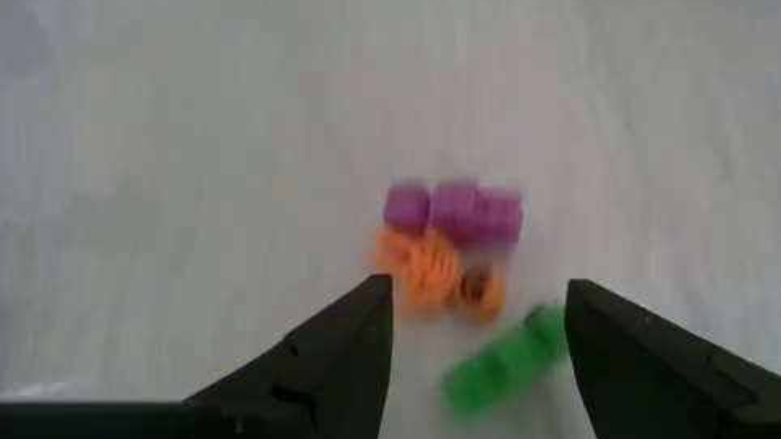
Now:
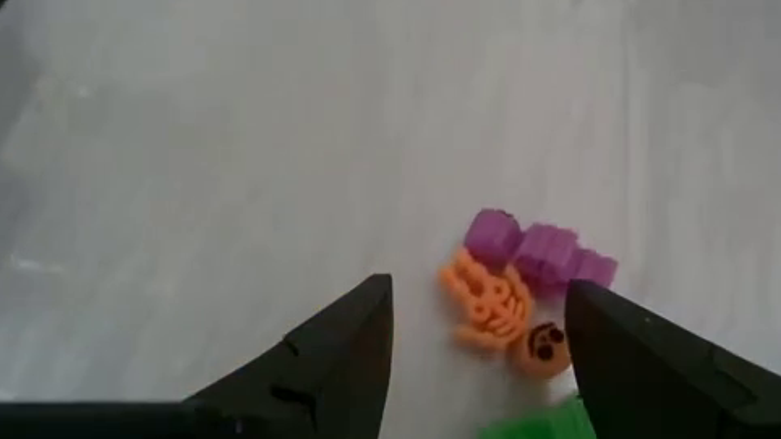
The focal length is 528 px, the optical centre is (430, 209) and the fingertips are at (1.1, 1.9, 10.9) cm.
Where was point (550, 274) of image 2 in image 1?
[463, 223]
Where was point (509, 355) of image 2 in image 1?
[446, 305]
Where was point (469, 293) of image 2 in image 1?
[400, 261]
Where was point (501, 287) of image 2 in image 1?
[426, 248]
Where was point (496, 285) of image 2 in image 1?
[421, 248]
